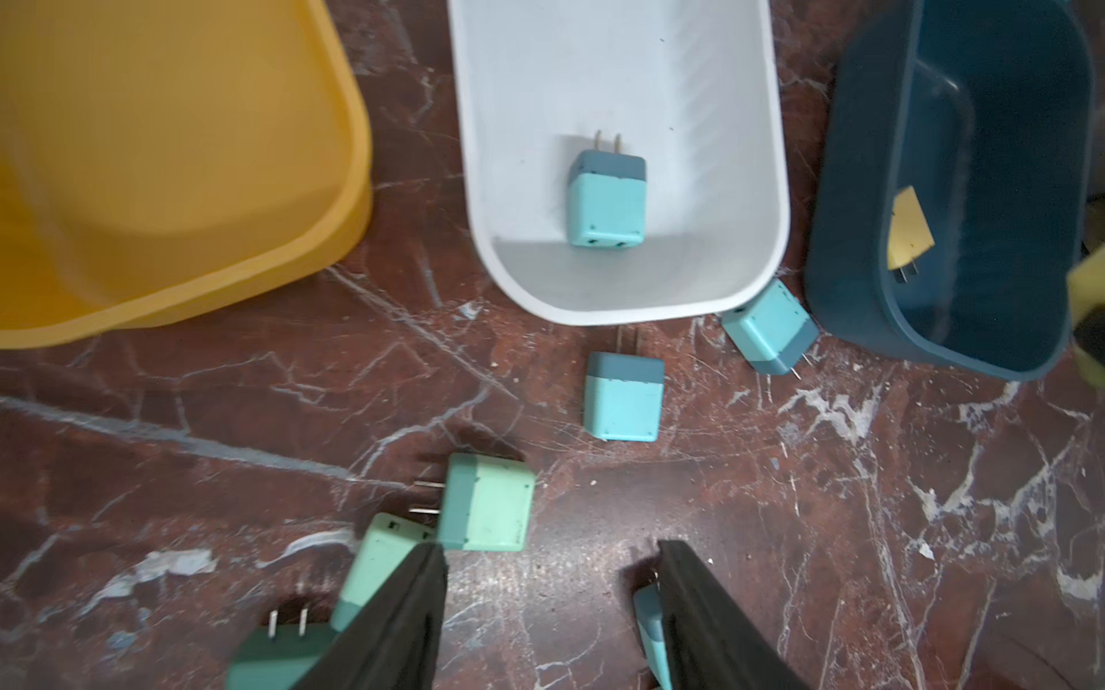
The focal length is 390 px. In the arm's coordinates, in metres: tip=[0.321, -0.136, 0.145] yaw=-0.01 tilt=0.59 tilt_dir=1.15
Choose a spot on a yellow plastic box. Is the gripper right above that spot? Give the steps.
Yellow plastic box: pixel (179, 150)
Where the gripper would land: (495, 458)
Error right in the image ≈ -0.154 m
Error up in the image ≈ 0.145 m
Image right, in the arm's axes = (cos(yaw), sin(yaw)) = (cos(-0.01), sin(-0.01)) = (1.000, -0.010)
Image up, in the arm's axes = (-sin(yaw), cos(yaw)) = (0.010, 1.000)
Move = error right × image right + error up × image up = -0.154 × (1.000, -0.010) + 0.145 × (0.010, 1.000) = (-0.153, 0.147) m
Goal = tip + move = (0.321, -0.136) + (-0.153, 0.147) = (0.168, 0.011) m
Length of the move = √((-0.153)² + 0.147²) = 0.212 m
Lined up (within 0.02 m)? 0.212 ≥ 0.02, so no
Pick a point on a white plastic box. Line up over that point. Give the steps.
White plastic box: pixel (597, 72)
Where the gripper would land: (495, 458)
Error right in the image ≈ 0.064 m
Error up in the image ≈ 0.221 m
Image right, in the arm's axes = (cos(yaw), sin(yaw)) = (cos(-0.01), sin(-0.01)) = (1.000, -0.010)
Image up, in the arm's axes = (-sin(yaw), cos(yaw)) = (0.010, 1.000)
Move = error right × image right + error up × image up = 0.064 × (1.000, -0.010) + 0.221 × (0.010, 1.000) = (0.066, 0.220) m
Goal = tip + move = (0.321, -0.136) + (0.066, 0.220) = (0.387, 0.084) m
Length of the move = √(0.066² + 0.220²) = 0.230 m
Lined up before the move (within 0.02 m)? 0.230 ≥ 0.02, so no
